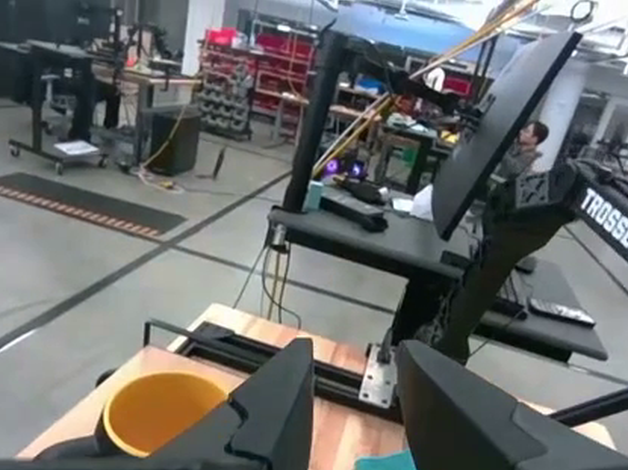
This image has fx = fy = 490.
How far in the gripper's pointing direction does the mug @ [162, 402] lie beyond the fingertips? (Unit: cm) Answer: ~21.3 cm
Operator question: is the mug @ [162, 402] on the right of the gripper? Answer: No
